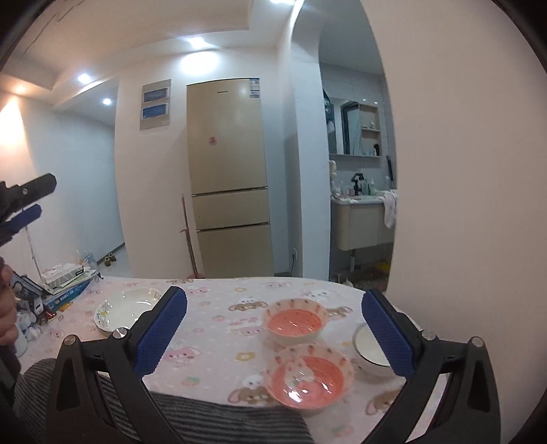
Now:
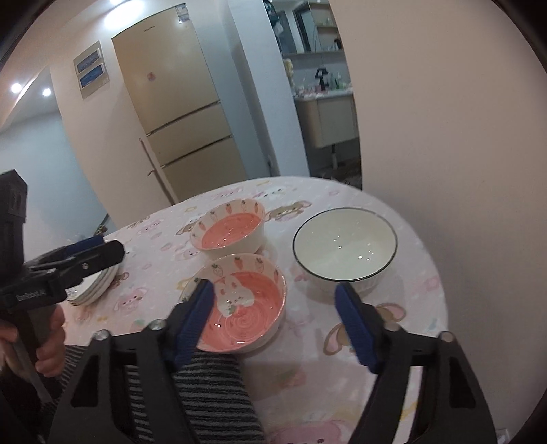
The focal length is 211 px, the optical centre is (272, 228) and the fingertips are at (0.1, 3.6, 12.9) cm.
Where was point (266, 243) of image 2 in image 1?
[316, 337]
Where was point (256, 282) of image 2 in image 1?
[320, 365]
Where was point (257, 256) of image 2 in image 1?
[329, 347]
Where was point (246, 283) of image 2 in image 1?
[311, 365]
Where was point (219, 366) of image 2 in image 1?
[291, 421]
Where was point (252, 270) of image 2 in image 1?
[319, 356]
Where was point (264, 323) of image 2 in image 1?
[323, 394]
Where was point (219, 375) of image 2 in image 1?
[294, 427]
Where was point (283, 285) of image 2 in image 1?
[349, 369]
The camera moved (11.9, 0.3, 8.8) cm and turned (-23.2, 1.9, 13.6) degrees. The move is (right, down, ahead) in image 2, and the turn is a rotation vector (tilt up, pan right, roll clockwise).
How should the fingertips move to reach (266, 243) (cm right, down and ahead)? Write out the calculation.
Match in image 1: (316, 337)
Lens distortion: too large to triangulate
Estimated depth ≈ 34.5 cm
Right of the camera ≈ -1.1 cm
Down from the camera ≈ 2.6 cm
Offset = (right, down, depth) - fingertips = (-1.1, 2.6, 34.5) - (0.1, 3.6, 12.9) = (-1.2, -1.0, 21.6) cm
If I closed now, would that point be between the fingertips? no
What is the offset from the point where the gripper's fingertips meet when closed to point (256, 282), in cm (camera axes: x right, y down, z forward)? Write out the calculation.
Match in image 1: (320, 365)
Lens distortion: too large to triangulate
Estimated depth ≈ 24.7 cm
Right of the camera ≈ -1.9 cm
Down from the camera ≈ 6.5 cm
Offset = (right, down, depth) - fingertips = (-1.9, 6.5, 24.7) - (0.1, 3.6, 12.9) = (-2.0, 2.9, 11.8) cm
If I closed now, would that point be between the fingertips? no
